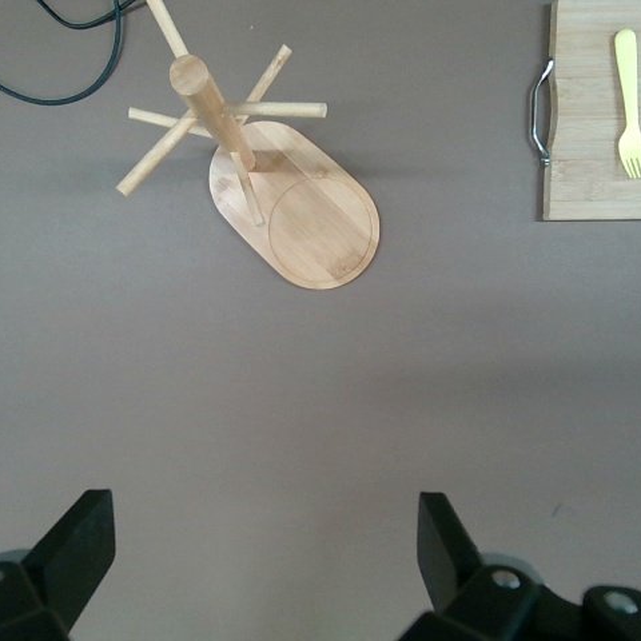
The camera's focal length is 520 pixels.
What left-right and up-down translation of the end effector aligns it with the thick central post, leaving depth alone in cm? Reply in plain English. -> The end effector points straight at the thick central post after shifting 5.5 centimetres to the left and 19.9 centimetres up.
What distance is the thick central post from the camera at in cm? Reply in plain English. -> Looking through the camera, the thick central post is about 31.5 centimetres away.
